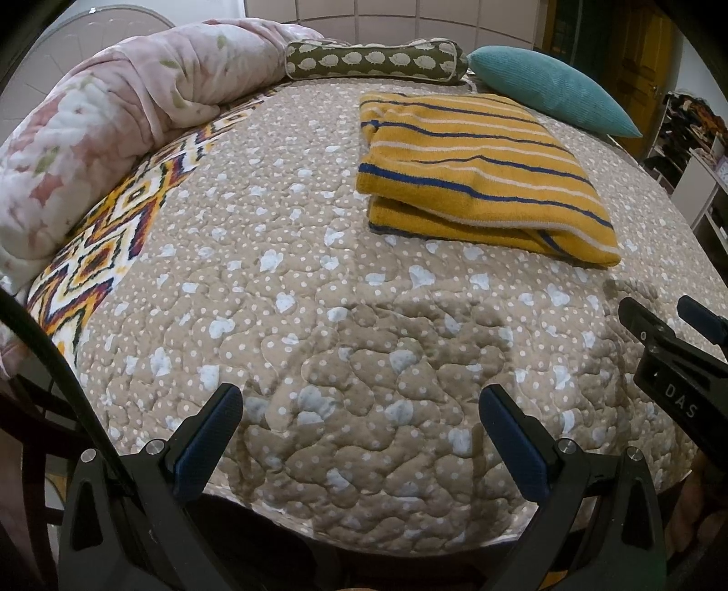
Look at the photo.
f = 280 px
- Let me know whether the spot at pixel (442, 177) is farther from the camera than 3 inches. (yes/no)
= Yes
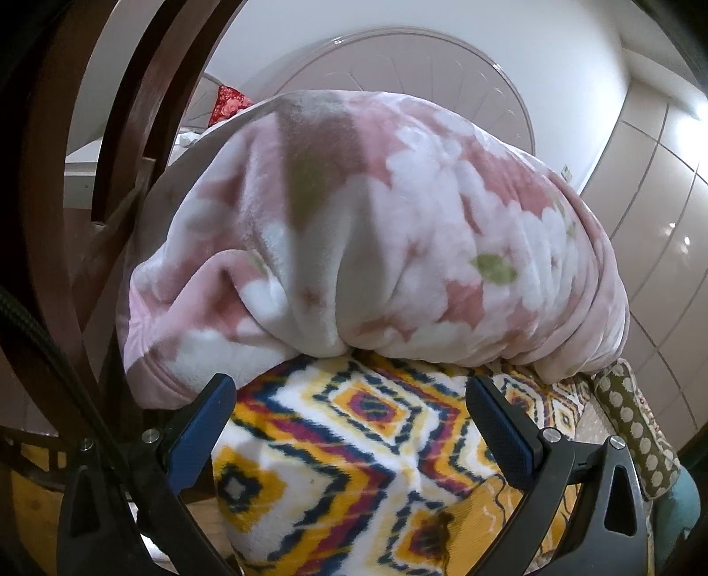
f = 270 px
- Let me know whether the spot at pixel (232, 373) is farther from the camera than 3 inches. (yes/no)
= Yes
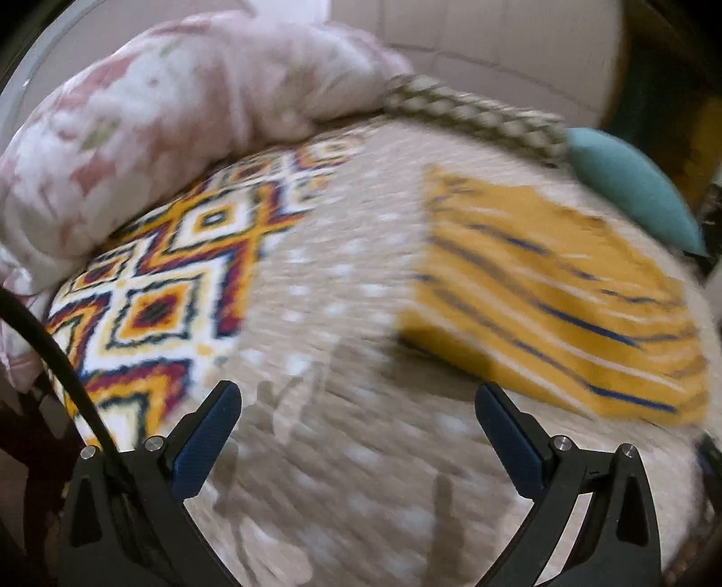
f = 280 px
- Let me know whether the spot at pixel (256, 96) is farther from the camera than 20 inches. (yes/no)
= No
